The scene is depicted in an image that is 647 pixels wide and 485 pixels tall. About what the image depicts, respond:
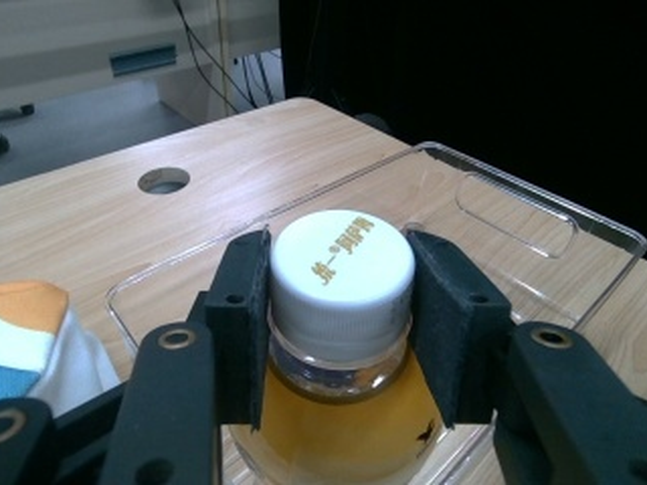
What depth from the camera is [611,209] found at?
1158 millimetres

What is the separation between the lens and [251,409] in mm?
75

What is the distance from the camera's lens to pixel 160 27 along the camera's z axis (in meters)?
1.332

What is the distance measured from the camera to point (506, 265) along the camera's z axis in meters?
0.354

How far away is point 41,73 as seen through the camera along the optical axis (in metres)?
1.181

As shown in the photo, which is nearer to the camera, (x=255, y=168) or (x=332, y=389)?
(x=332, y=389)

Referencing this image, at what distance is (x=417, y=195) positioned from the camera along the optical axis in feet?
1.244

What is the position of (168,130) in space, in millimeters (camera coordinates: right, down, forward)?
(-649, -470, 1795)

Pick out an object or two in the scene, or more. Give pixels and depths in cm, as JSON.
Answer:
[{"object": "white cap", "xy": [342, 267], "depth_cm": 8.4}, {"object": "bottle", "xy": [340, 334], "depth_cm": 7.9}]

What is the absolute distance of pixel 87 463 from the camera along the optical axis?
0.192 feet

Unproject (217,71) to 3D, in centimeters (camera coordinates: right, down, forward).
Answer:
(-38.2, -61.2, 154.6)

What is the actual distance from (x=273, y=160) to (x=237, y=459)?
0.313m

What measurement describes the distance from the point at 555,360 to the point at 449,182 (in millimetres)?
310

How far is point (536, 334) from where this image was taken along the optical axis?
0.070 m

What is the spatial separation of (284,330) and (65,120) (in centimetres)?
212.1

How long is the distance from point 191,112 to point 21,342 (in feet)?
5.977

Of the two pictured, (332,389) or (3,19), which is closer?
(332,389)
